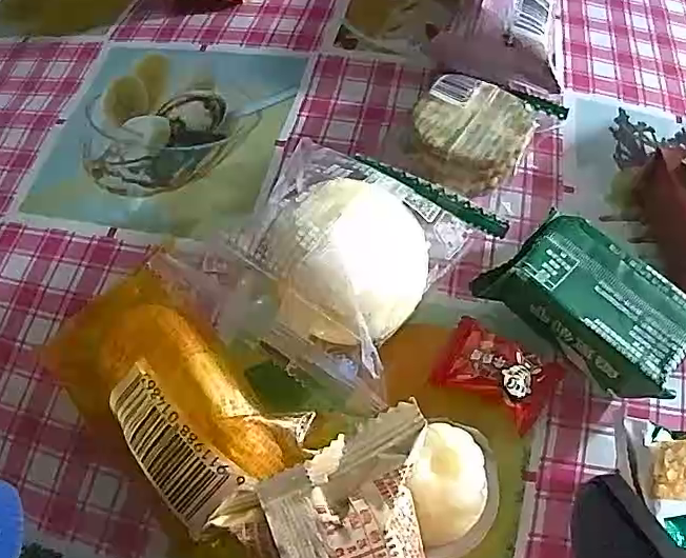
Depth to point 122,315, please. 19.8 cm
Depth to point 513,199, please. 26.3 cm
Depth to point 568,34, please. 31.7 cm
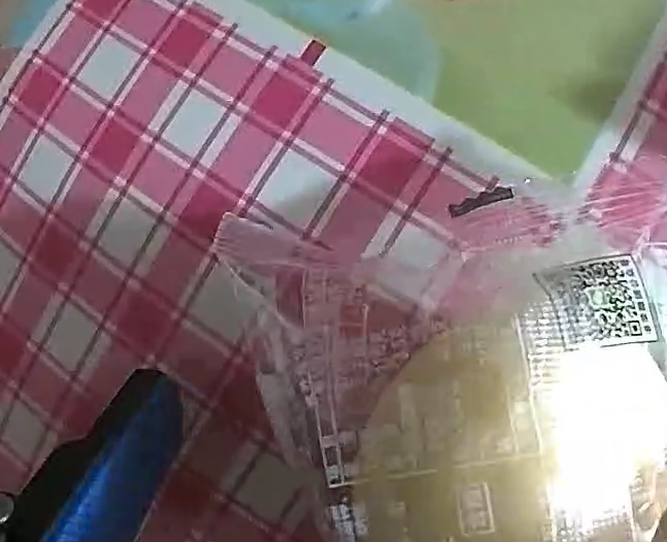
Depth to point 520,292, please. 8.1 cm
Depth to point 489,412, please. 7.8 cm
Depth to point 633,181, please. 11.2 cm
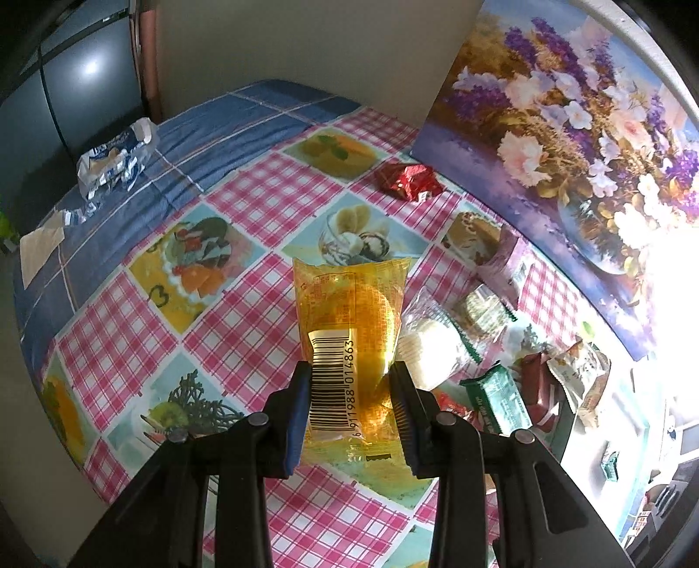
Depth to point 228,225, please. 25.8 cm
Depth to point 216,471, please. 6.1 cm
Depth to point 410,218, please. 30.0 cm
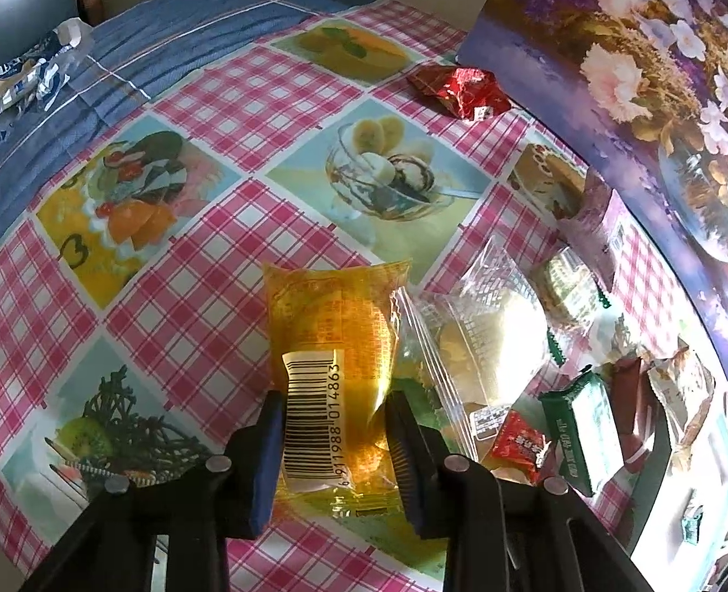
Depth to point 190,249, please. 16.7 cm
Depth to point 192,200, please. 17.7 cm
Depth to point 246,295, please. 16.5 cm
